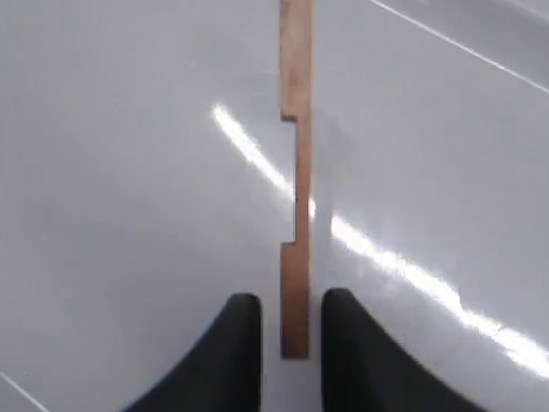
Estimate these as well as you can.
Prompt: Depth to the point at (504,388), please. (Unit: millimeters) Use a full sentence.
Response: Relative to the camera, the point at (504,388) sits at a depth of 160mm.

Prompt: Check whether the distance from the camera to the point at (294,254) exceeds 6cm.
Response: Yes

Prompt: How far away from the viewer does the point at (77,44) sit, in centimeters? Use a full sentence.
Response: In this image, the depth of the point at (77,44) is roughly 19.9cm.

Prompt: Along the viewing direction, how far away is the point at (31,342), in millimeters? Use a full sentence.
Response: The point at (31,342) has a depth from the camera of 180mm.

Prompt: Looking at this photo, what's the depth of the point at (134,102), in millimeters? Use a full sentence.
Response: In camera coordinates, the point at (134,102) has a depth of 192mm.

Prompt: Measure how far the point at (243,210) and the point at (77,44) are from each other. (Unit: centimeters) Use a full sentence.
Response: The point at (77,44) lies at a distance from the point at (243,210) of about 8.3cm.

